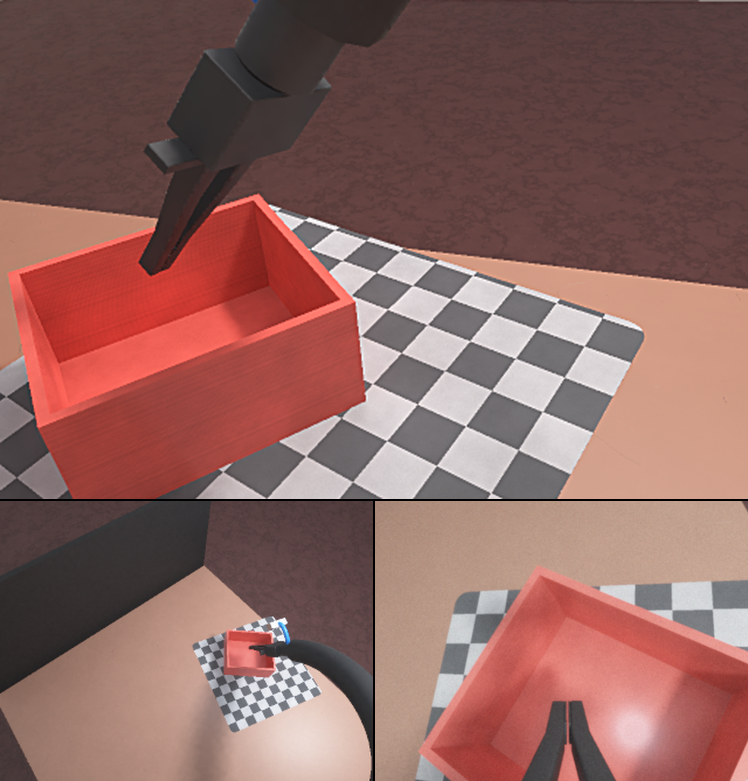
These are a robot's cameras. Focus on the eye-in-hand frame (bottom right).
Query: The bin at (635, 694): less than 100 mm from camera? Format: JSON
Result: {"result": false}
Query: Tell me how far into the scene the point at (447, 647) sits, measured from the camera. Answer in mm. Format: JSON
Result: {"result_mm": 328}
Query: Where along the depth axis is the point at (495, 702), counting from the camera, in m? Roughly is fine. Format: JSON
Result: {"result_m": 0.25}
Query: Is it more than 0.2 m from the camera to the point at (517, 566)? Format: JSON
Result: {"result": true}
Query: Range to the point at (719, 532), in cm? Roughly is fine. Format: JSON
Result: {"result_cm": 28}
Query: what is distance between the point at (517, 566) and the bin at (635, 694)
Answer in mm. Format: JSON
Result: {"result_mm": 206}
